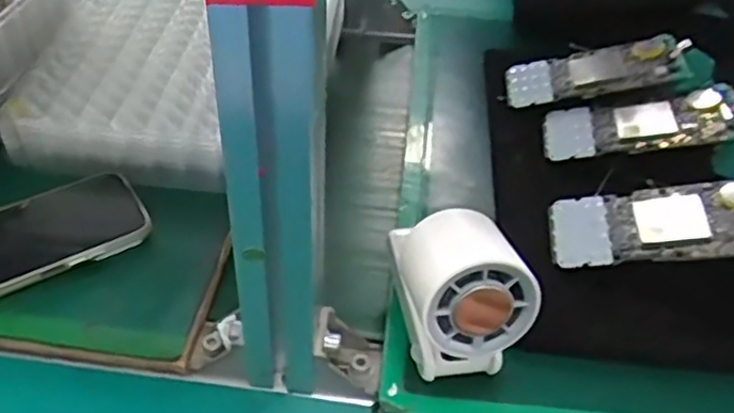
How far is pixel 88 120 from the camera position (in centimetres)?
51.0

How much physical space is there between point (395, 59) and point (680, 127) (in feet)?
0.970

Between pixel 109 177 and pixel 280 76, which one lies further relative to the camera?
pixel 109 177

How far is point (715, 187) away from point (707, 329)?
100mm

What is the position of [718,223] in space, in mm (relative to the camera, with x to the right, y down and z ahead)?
(222, 11, 451)

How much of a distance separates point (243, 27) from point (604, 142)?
1.211ft

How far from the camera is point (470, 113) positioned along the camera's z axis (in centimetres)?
60.3

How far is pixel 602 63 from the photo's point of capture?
1.989ft

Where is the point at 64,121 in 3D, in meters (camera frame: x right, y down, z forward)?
(-0.230, -0.065, 0.509)

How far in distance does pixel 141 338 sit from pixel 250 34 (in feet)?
0.800

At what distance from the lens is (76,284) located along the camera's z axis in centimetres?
45.5

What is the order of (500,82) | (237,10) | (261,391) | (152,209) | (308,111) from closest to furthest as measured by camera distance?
1. (237,10)
2. (308,111)
3. (261,391)
4. (152,209)
5. (500,82)

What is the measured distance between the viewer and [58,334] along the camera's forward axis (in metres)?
0.424

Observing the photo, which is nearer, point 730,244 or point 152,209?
point 730,244

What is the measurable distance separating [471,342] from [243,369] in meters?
0.138

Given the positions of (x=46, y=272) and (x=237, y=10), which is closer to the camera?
(x=237, y=10)

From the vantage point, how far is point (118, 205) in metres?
0.527

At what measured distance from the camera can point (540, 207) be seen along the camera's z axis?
1.656 feet

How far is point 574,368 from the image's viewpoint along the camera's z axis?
1.427 ft

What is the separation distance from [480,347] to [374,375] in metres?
0.079

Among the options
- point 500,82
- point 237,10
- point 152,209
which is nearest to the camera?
point 237,10

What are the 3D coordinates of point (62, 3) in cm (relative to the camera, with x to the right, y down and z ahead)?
(-28.5, -19.0, 62.3)

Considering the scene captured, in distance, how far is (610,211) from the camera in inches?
19.06
